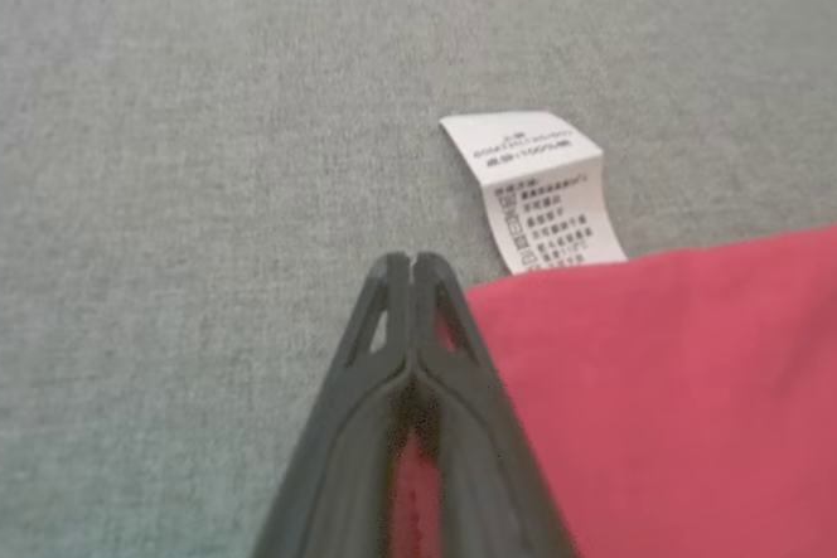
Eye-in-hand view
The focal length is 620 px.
Looking at the picture, what's the actual width of the care label?
A: 1.4 cm B: 2.6 cm
=> B
